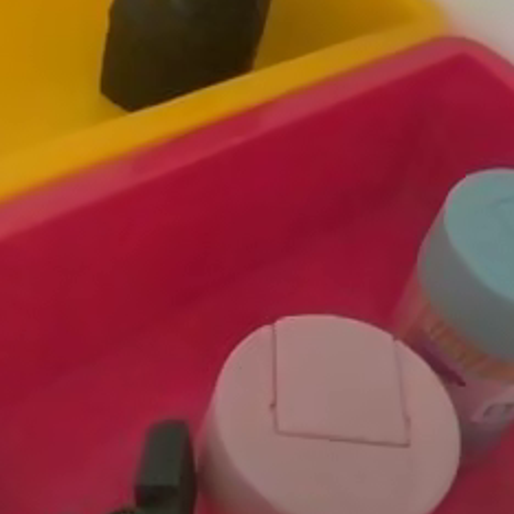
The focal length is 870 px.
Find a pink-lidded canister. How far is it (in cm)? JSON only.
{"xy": [328, 449], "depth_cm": 16.0}
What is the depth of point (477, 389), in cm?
22.0
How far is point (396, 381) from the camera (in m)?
0.170
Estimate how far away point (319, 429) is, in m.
0.162
